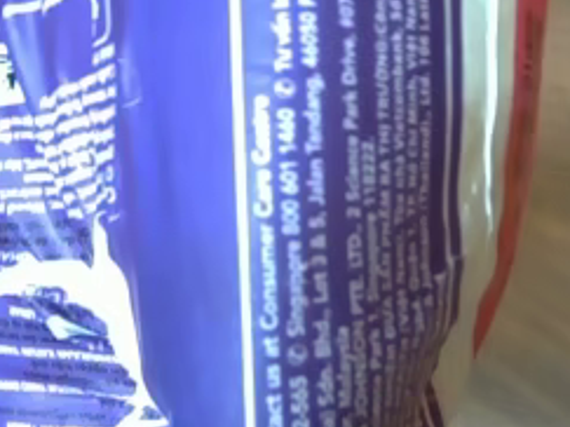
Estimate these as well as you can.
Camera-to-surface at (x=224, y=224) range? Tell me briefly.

Estimated at 6.2 centimetres.

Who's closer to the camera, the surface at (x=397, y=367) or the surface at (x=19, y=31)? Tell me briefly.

The surface at (x=397, y=367), by the look of it.

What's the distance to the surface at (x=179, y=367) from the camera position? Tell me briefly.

Estimated at 6.8 centimetres.

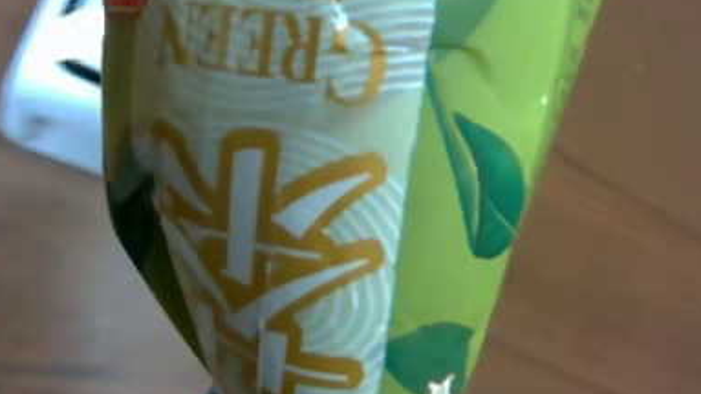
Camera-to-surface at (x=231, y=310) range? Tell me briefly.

Estimated at 6.4 centimetres.

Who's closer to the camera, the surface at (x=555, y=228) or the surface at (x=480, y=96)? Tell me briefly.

The surface at (x=480, y=96), by the look of it.

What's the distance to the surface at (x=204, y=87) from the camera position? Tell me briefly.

Estimated at 5.9 centimetres.

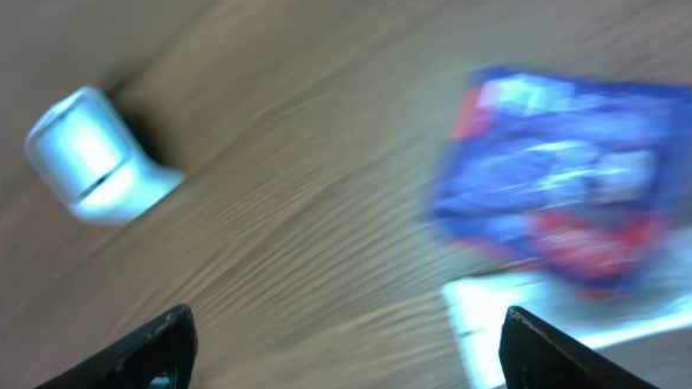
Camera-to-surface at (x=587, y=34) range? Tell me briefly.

Estimated at 26.1 centimetres.

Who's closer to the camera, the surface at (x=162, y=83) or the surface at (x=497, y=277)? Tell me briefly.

The surface at (x=497, y=277), by the look of it.

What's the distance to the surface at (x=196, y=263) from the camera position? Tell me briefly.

Estimated at 42.5 centimetres.

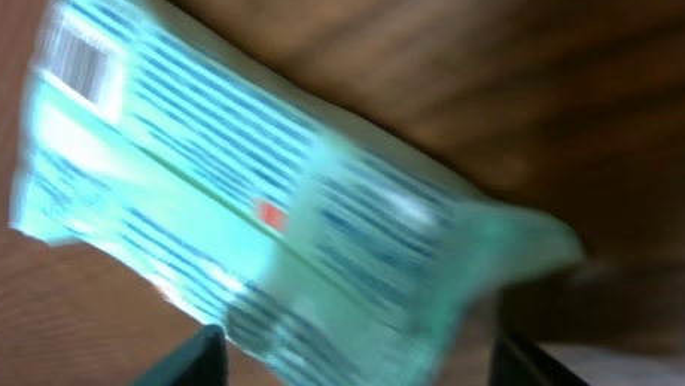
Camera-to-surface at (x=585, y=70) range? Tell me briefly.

Estimated at 7.5 centimetres.

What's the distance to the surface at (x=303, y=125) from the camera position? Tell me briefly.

Estimated at 9.8 centimetres.

